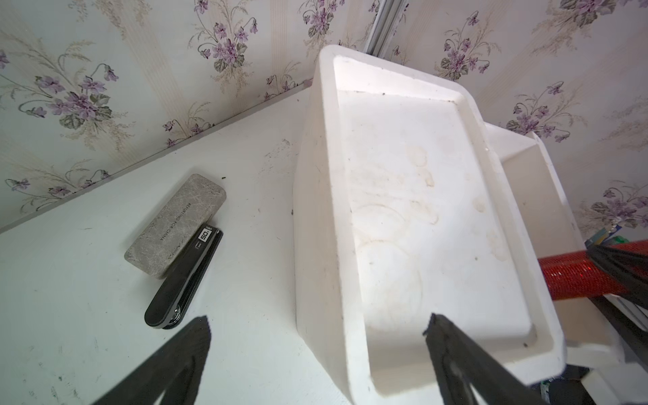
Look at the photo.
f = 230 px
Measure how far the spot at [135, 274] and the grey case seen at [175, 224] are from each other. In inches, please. It's about 3.7 inches.
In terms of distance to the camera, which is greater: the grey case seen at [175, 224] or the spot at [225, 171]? Looks like the spot at [225, 171].
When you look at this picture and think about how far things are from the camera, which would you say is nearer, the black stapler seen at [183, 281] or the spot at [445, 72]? Closer: the black stapler seen at [183, 281]
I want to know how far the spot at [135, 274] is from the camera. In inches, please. Somewhere near 14.2 inches.
